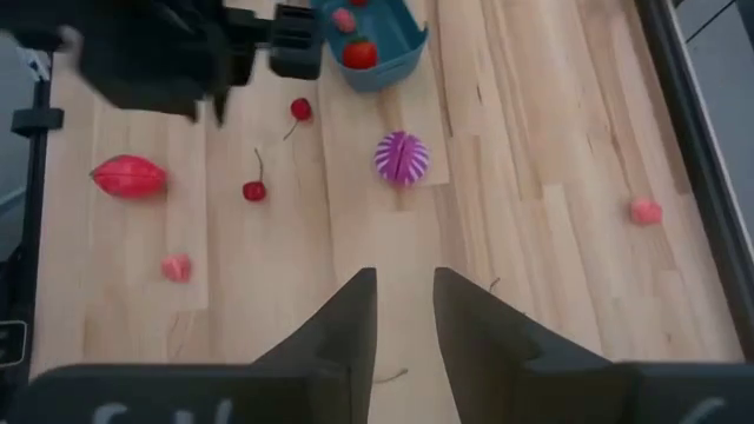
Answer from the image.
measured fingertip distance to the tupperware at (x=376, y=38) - 418 millimeters
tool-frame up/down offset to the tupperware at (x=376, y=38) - up: 95 millimeters
